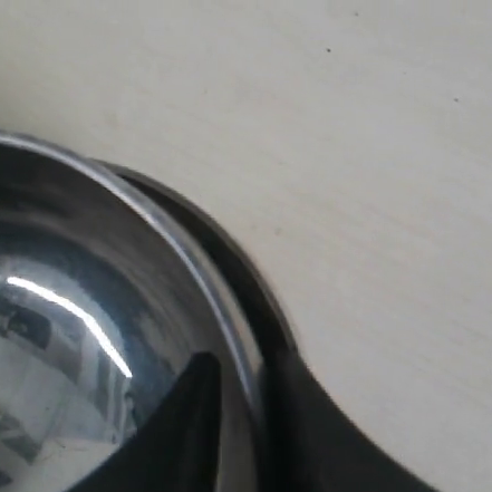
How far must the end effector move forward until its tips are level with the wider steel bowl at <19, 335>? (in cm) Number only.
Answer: 2.7
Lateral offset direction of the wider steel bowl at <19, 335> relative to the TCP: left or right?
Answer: left
